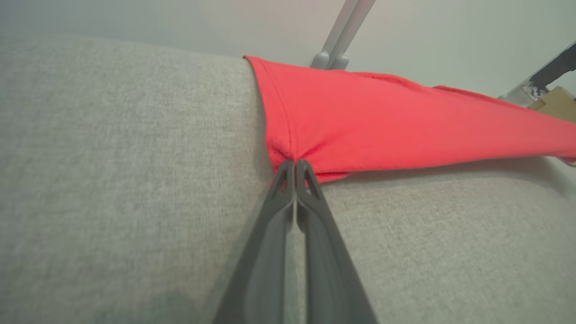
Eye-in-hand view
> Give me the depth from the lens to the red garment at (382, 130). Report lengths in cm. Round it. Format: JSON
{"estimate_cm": 14}
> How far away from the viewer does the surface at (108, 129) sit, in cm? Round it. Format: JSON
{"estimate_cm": 11}
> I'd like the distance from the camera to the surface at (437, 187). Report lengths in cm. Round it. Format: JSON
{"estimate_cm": 16}
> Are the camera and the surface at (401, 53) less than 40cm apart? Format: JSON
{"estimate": false}
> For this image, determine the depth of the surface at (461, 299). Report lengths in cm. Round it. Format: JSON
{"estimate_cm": 11}
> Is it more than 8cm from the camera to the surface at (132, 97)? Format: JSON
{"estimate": true}
